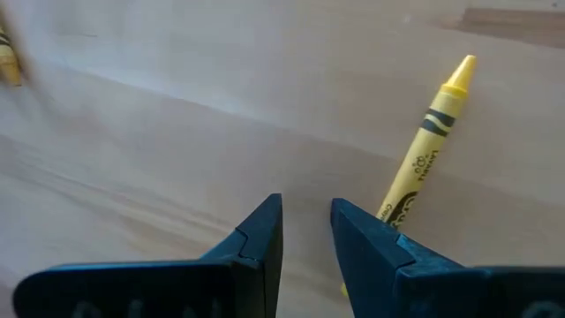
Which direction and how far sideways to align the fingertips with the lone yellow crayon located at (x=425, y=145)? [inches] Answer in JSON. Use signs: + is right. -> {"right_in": 1.3}
